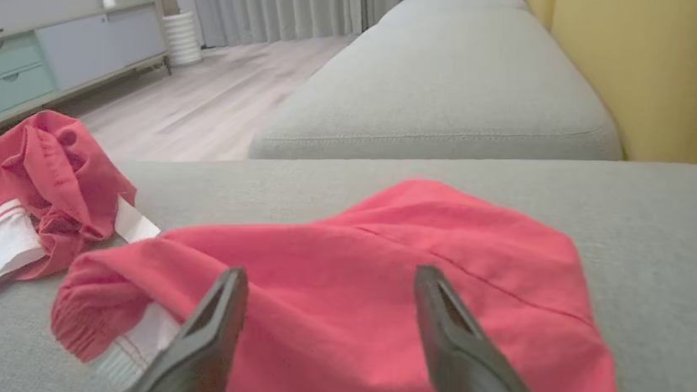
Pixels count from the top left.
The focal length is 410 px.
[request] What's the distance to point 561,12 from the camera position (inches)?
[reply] 47.7 in
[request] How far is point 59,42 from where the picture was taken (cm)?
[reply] 221.7 cm
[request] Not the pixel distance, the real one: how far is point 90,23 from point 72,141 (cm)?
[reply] 260.9 cm
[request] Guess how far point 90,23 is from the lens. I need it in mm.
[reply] 2409 mm
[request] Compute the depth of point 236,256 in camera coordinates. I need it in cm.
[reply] 17.6 cm
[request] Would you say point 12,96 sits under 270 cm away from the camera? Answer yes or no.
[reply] yes
